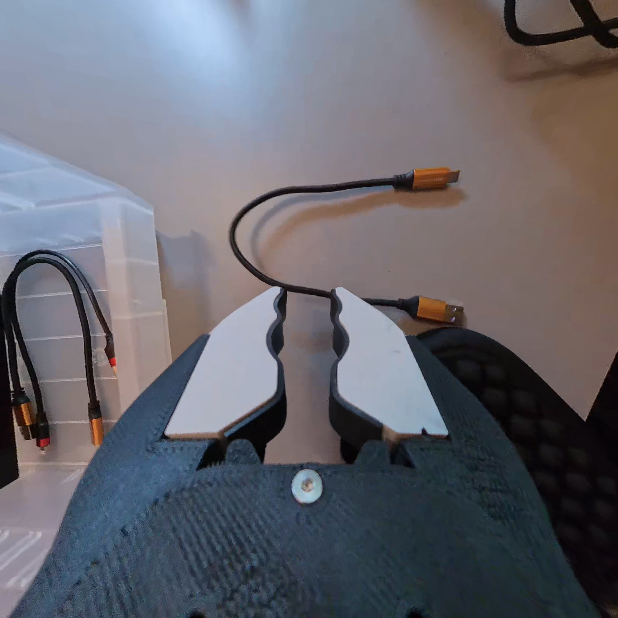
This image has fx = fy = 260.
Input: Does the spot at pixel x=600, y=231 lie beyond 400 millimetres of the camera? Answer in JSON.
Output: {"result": false}
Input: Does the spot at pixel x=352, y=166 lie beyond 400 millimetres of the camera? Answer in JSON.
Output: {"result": false}
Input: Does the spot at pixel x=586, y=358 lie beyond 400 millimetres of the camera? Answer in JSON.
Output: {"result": false}
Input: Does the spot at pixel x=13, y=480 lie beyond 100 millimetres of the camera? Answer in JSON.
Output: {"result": true}
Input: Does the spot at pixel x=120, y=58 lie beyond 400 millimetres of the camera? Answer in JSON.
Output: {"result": false}
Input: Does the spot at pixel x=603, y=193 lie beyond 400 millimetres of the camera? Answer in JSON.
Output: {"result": false}
